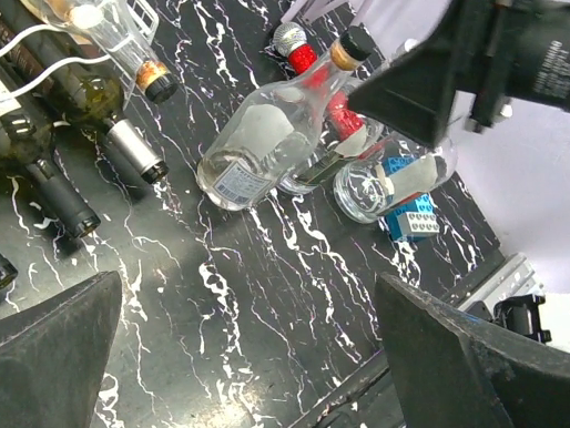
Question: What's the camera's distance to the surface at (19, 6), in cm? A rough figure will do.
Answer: The surface at (19, 6) appears at a camera distance of 37 cm.

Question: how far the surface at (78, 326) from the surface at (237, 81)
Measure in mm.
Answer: The vector from the surface at (78, 326) to the surface at (237, 81) has a length of 571 mm.

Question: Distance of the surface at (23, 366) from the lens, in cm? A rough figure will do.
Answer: The surface at (23, 366) has a depth from the camera of 8 cm.

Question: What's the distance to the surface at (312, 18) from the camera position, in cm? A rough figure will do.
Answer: The distance from the camera to the surface at (312, 18) is 75 cm.

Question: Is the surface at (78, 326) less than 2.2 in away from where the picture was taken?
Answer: No

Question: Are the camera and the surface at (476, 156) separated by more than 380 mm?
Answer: Yes

